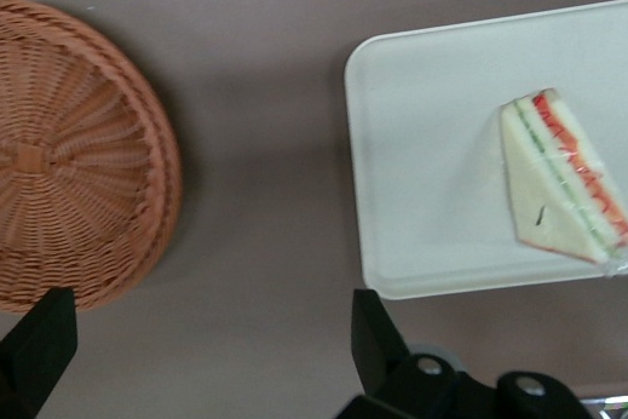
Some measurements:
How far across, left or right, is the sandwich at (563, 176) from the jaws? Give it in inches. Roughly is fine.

Looks like 10 inches right.

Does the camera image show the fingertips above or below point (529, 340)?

The fingertips appear above point (529, 340) in the camera image.

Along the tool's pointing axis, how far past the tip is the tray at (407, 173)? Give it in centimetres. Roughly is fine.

I'd say 28 centimetres.

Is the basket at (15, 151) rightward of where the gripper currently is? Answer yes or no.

No

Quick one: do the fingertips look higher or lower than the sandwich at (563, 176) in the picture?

In the picture, the fingertips appear lower than the sandwich at (563, 176).

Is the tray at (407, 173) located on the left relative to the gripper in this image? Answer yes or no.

No

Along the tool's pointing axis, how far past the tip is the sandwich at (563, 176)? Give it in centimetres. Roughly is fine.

It's 21 centimetres.

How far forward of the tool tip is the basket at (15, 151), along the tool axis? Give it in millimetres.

280 millimetres ahead.

